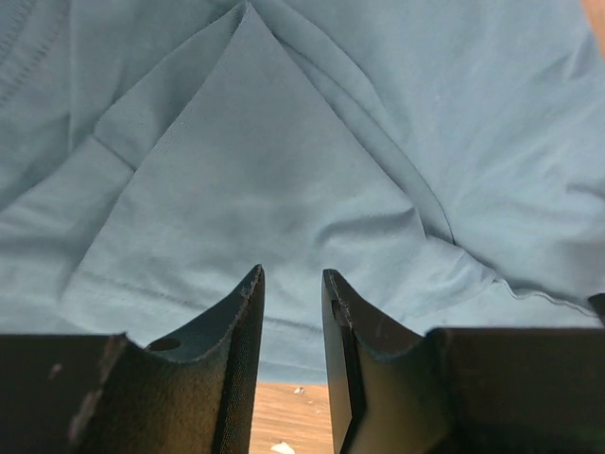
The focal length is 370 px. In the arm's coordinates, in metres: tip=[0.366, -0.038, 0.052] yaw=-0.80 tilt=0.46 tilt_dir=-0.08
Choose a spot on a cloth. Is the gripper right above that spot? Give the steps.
Cloth: pixel (408, 147)
Where the gripper would land: (274, 237)
Offset right in the picture: about 0.067 m
Offset up in the picture: about 0.036 m
Picture right, in the arm's axes = (cos(yaw), sin(yaw)) = (cos(-0.80), sin(-0.80)) = (0.697, -0.717)
Picture up, in the arm's axes = (-sin(yaw), cos(yaw)) = (0.717, 0.697)
Move = offset right * picture right + offset up * picture up = 0.067 * (0.697, -0.717) + 0.036 * (0.717, 0.697) = (0.073, -0.023) m
Target = tip + move = (0.366, -0.038) + (0.073, -0.023) = (0.439, -0.061) m
Length of the move = sqrt(0.073^2 + (-0.023)^2) = 0.077 m
Lined up (within 0.02 m)? 0.077 >= 0.02, so no
